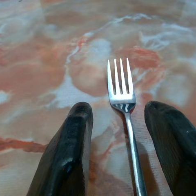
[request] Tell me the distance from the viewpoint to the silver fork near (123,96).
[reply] 5.8 inches.
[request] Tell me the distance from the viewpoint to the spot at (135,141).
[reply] 4.7 inches.
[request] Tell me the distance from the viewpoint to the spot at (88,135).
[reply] 3.2 inches.
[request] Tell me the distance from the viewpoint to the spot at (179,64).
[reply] 7.2 inches.
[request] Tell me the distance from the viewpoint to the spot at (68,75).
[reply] 7.1 inches.
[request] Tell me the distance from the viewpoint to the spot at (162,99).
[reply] 5.9 inches.
